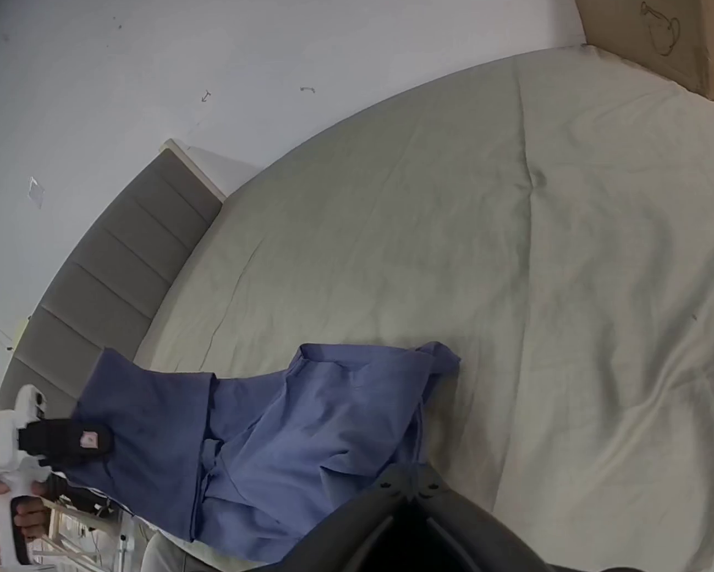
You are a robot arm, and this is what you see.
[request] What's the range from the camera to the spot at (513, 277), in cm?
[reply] ~24.3 cm
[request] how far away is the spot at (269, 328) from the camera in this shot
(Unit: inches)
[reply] ~15.8 in
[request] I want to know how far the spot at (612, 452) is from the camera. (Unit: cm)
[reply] ~12.1 cm
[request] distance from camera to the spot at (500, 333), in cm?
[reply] ~21.8 cm
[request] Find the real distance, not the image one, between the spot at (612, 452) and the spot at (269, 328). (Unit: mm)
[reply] ~387 mm
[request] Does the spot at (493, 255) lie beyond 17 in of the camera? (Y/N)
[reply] N
